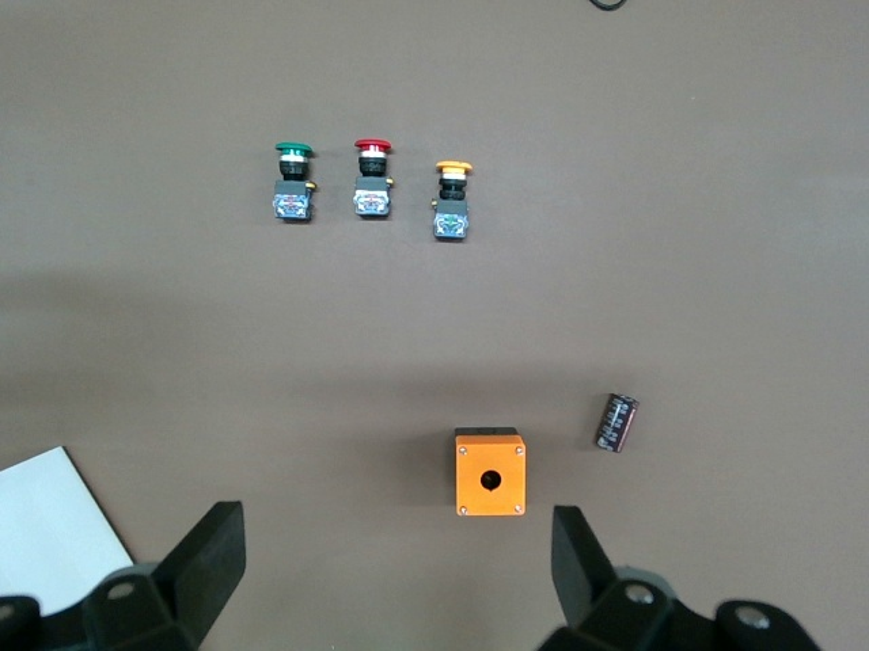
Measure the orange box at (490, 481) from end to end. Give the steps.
True size ≈ 9.2 cm
Endpoints: (490, 427), (490, 514)
Size in the image = 514 − 427 = 87 px
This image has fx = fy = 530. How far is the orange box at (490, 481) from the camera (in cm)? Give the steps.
Distance from the camera = focal length × true size ÷ size in the image = 530 × 9.2 ÷ 87 = 56.0 cm
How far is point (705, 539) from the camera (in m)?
0.62
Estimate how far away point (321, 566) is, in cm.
62.8
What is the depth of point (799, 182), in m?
0.58
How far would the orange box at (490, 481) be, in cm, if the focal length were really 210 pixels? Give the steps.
Distance from the camera = focal length × true size ÷ size in the image = 210 × 9.2 ÷ 87 = 22.2 cm
